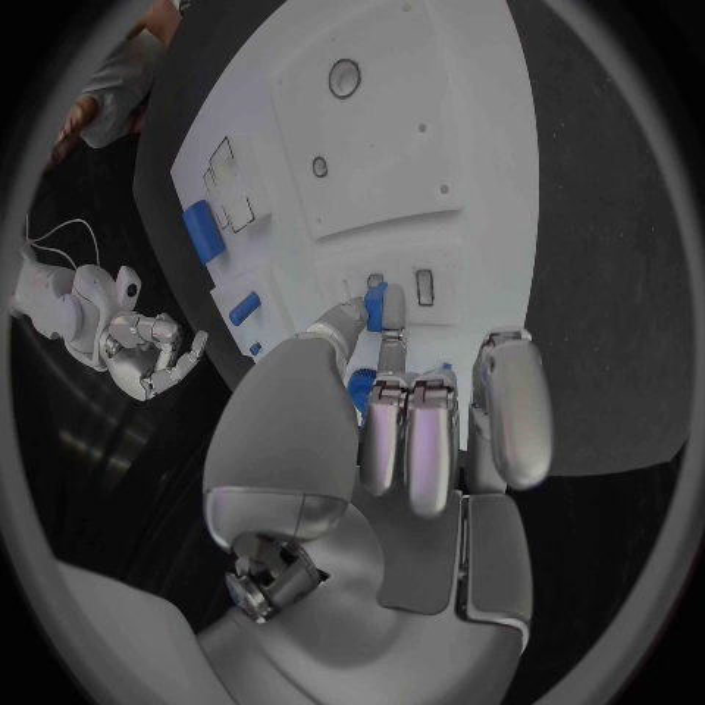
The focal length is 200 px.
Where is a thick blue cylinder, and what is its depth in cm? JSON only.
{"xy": [250, 301], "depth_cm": 19.5}
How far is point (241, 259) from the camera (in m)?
0.20
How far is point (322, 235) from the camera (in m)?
0.14
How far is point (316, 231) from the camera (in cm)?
14.2
